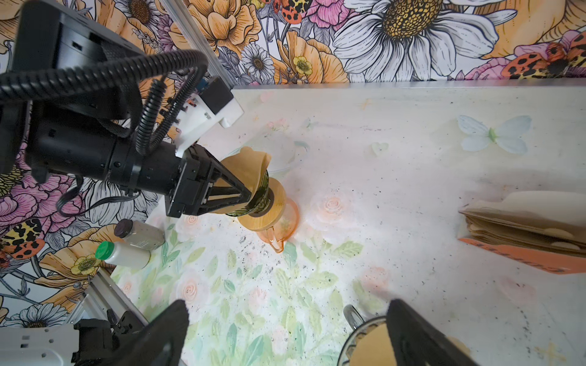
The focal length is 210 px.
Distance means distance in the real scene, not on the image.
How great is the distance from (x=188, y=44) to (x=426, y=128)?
2.495 feet

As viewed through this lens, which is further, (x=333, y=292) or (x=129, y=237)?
(x=129, y=237)

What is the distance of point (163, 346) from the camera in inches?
2.93

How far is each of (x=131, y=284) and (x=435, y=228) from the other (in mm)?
716

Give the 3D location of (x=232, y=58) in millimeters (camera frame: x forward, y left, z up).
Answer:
(728, 195, 449)

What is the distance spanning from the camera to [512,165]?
1.132 feet

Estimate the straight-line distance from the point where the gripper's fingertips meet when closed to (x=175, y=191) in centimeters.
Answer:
17.6

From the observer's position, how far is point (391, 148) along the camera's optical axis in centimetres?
44.0

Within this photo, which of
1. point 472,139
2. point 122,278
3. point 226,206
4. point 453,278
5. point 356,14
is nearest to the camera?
point 226,206

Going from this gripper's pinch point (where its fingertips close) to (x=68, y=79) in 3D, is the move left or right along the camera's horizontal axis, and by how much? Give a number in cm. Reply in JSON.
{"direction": "left", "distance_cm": 10.6}

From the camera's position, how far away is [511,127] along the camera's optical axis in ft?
1.216

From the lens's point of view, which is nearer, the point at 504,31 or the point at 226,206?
the point at 226,206

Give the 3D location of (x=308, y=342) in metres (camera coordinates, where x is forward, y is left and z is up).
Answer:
(0.342, -0.035, -0.233)

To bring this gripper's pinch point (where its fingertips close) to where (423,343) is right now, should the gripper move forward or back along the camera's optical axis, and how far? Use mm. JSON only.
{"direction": "back", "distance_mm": 26}

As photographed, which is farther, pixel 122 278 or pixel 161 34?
pixel 161 34

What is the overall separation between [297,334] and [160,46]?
0.812m

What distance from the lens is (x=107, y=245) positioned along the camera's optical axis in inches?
18.91

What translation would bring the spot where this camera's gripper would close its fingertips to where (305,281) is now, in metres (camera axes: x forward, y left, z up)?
(0.291, -0.034, -0.105)

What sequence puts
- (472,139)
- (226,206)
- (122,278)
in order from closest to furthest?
(226,206)
(472,139)
(122,278)

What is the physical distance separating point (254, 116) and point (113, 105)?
519 millimetres

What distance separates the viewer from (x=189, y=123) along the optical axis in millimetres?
232

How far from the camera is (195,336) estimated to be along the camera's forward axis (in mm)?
418

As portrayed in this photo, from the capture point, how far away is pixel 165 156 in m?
0.222

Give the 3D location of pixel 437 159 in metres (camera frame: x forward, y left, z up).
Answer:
(0.394, -0.290, 0.061)

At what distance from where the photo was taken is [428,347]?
66mm

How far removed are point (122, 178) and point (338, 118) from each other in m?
0.472

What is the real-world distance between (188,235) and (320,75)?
0.578 m
